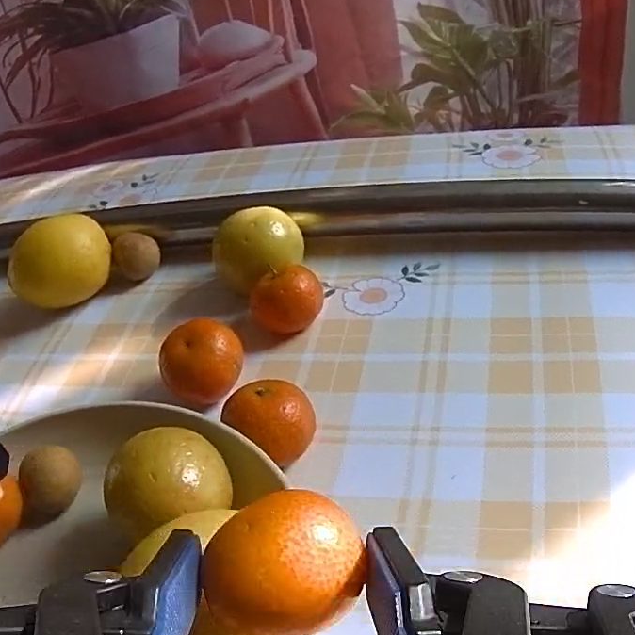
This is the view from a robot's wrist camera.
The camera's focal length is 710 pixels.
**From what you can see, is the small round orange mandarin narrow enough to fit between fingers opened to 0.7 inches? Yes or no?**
No

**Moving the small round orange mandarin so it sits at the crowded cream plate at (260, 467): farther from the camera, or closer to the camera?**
Farther

